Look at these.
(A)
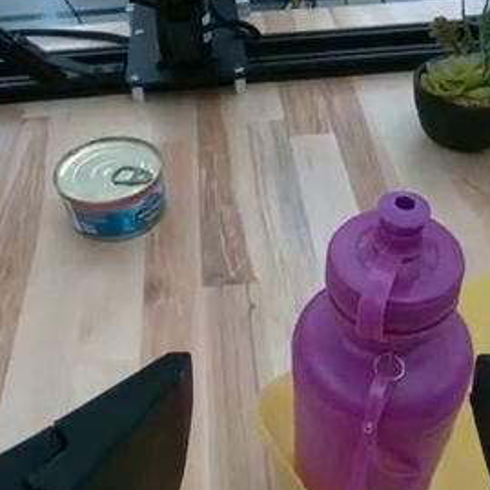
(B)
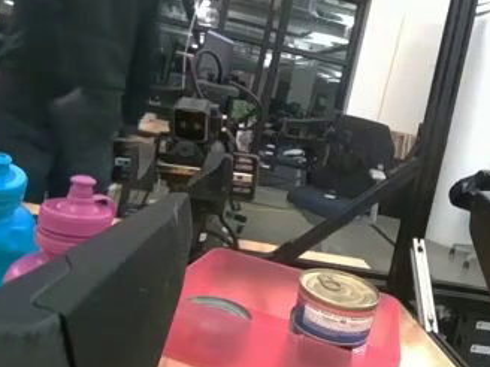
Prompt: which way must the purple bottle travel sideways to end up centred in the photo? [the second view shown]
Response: right

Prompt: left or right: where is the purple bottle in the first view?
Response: right

